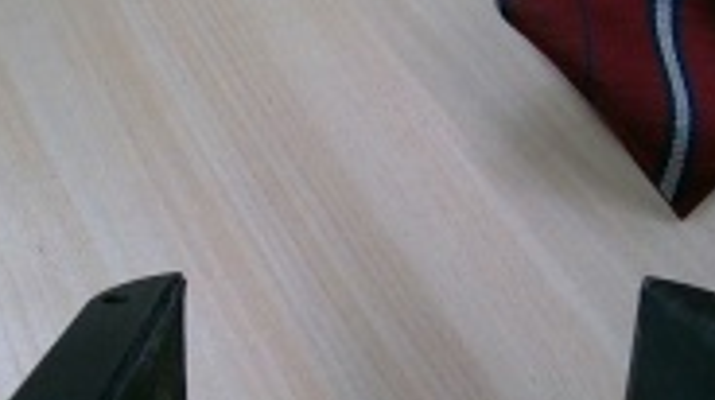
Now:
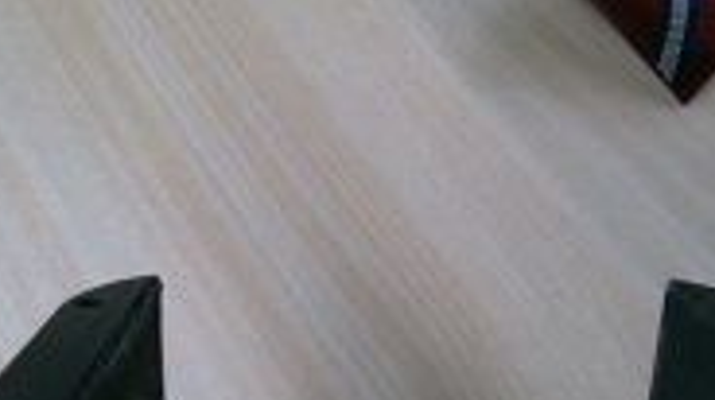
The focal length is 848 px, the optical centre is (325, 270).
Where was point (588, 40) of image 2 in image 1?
[600, 157]
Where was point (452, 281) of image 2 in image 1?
[470, 363]
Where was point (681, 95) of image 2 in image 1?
[679, 211]
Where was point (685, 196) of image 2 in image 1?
hidden
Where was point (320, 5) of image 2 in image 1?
[365, 109]
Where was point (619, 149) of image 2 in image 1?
[622, 255]
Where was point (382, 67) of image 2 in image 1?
[417, 168]
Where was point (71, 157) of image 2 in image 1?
[136, 228]
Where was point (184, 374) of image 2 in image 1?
out of view
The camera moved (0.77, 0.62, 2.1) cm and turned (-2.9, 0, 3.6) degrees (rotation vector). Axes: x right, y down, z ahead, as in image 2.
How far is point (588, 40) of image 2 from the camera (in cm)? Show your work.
In image 1: (600, 157)
Lens distortion: small
Corrected for the turn = (600, 157) rotated by (2.9, 0, -3.6) degrees = (593, 96)
Disparity in y = 96 - 40 = 56 px
Pixels from centre = 96 - 270 = -174 px
Depth = (focal length * move down - pixels from centre * move ahead) / disparity = (848 * 0.62 - (-174) * 2.1) / 56 = (525.76 - (-365.4)) / 56 = 891.16 / 56 = 15.9 cm
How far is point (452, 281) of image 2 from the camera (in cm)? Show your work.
In image 1: (470, 363)
Lens distortion: small
Corrected for the turn = (470, 363) rotated by (2.9, 0, -3.6) degrees = (474, 311)
Disparity in y = 311 - 281 = 30 px
Pixels from centre = 311 - 270 = 41 px
Depth = (focal length * move down - pixels from centre * move ahead) / disparity = (848 * 0.62 - 41 * 2.1) / 30 = (525.76 - 86.1) / 30 = 439.66 / 30 = 14.7 cm
